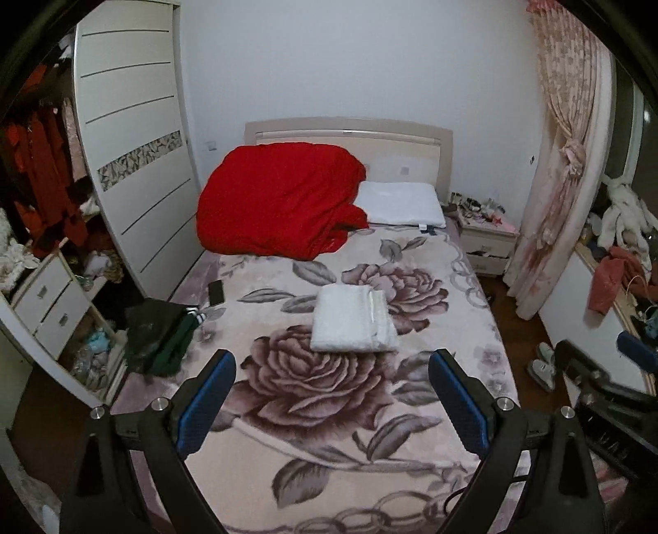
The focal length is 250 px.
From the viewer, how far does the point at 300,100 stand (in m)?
1.361

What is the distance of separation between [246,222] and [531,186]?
6.160 ft

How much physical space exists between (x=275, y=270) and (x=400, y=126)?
118.0 cm

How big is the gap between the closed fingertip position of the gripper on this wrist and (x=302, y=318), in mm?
785

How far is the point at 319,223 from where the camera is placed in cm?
117.0

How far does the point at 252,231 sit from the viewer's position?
1159 millimetres

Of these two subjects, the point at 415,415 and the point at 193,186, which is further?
the point at 193,186

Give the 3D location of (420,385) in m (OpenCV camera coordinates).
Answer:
(0.272, 0.329, 0.686)

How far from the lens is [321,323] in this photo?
2.612 feet

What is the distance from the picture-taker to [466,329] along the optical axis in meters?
0.840

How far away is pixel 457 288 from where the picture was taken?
3.309 feet

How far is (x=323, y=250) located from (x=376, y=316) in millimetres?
499

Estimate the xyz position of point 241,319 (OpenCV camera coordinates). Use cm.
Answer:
(-33.1, 15.9, 88.9)

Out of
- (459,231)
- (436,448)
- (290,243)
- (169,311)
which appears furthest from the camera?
(459,231)

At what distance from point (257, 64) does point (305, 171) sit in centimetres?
95.0

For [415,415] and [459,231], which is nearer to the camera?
[415,415]

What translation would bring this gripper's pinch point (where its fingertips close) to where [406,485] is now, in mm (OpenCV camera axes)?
(193, 492, 324)

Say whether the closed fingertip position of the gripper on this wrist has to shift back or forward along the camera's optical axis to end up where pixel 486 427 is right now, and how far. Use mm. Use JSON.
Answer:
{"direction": "back", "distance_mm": 64}

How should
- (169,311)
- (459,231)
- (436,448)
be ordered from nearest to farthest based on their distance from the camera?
1. (436,448)
2. (169,311)
3. (459,231)

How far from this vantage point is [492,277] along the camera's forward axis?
5.527 ft

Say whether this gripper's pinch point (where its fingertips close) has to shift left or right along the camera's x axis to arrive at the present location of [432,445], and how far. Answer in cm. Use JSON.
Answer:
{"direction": "right", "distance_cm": 27.6}

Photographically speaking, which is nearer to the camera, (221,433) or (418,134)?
(221,433)

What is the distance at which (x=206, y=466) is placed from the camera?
47.2 centimetres

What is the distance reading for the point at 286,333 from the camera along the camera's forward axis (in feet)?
2.772

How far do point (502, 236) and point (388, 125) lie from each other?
1.063 metres

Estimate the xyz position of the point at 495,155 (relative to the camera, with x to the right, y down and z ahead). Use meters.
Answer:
(1.173, -0.863, 1.363)

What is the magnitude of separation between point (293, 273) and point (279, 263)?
0.100 meters
